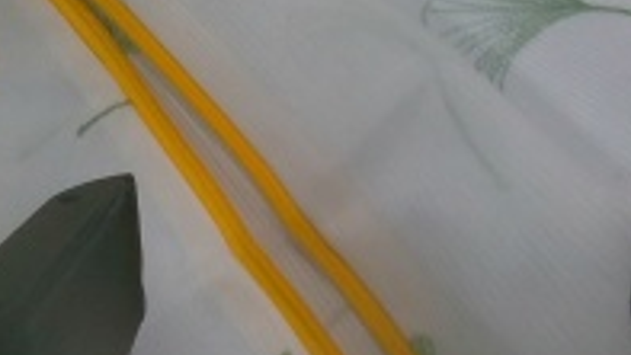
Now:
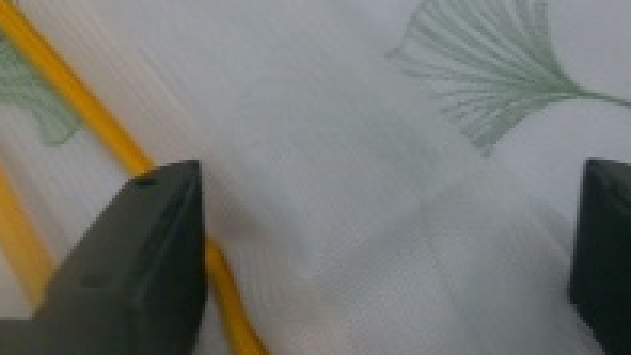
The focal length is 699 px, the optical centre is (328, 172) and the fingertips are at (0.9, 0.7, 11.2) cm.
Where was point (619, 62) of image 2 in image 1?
out of view
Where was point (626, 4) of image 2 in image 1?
out of view
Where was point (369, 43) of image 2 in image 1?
[404, 6]
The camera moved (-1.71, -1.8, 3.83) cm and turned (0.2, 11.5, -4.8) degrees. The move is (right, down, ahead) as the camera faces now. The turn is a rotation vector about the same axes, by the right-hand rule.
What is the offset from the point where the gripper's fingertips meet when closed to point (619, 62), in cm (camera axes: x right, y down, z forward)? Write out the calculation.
In image 1: out of view, so can't triangulate
Estimated depth ~ 12.6 cm
Right of the camera = (x - centre x) * depth / focal length = (619 - 328) * 12.6 / 699 = 5.2 cm
Down from the camera = (y - centre y) * depth / focal length = (62 - 172) * 12.6 / 699 = -2.0 cm
From the fingertips = (right, down, depth) - fingertips = (5.2, -2.0, 12.6) - (0.9, 0.7, 11.2) = (4.3, -2.7, 1.4) cm
Between the fingers? no
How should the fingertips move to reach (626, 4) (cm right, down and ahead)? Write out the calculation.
In image 1: out of view, so can't triangulate
Estimated depth ~ 13.1 cm
Right of the camera = (x - centre x) * depth / focal length = (626 - 328) * 13.1 / 699 = 5.6 cm
Down from the camera = (y - centre y) * depth / focal length = (4 - 172) * 13.1 / 699 = -3.1 cm
From the fingertips = (right, down, depth) - fingertips = (5.6, -3.1, 13.1) - (0.9, 0.7, 11.2) = (4.7, -3.8, 1.9) cm
Between the fingers? no
